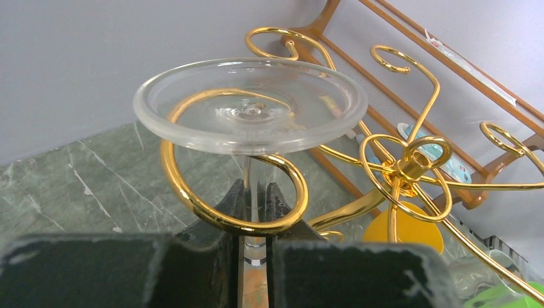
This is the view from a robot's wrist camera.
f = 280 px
- which is deeper the spot at <520, 169> or the spot at <422, 40>
Answer in a sentence.
- That would be the spot at <520, 169>.
- Is the spot at <59, 149> nearer the camera than the spot at <528, 131>, or is it the reverse? Tell me briefly.
- The spot at <59, 149>, by the look of it.
- Could you figure out which of the spot at <474, 162> and the spot at <27, 222> is farther away? Answer in a sentence.
- The spot at <474, 162> is more distant.
- 1 cm: is the spot at <317, 258> farther than that from the camera?
- Yes.
- I need the actual distance from the spot at <59, 149> to the spot at <520, 169>, not the on-screen one. Tell me briefly.
- Approximately 89.6 cm.
